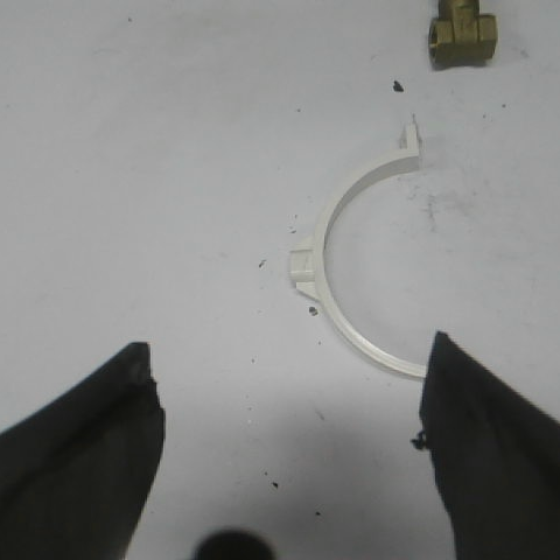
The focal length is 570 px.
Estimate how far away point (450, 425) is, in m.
0.107
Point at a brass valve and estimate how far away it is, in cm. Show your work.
Location: (463, 34)
Opposite edges: (429, 33), (496, 33)
Span in the image = 496 - 429 = 67 px
Physical span: about 3.6 cm
Depth = focal length * physical span / span in the image = 570 * 3.6 / 67 = 30.6 cm
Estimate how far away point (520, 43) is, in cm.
34.6
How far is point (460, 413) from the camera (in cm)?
10.2
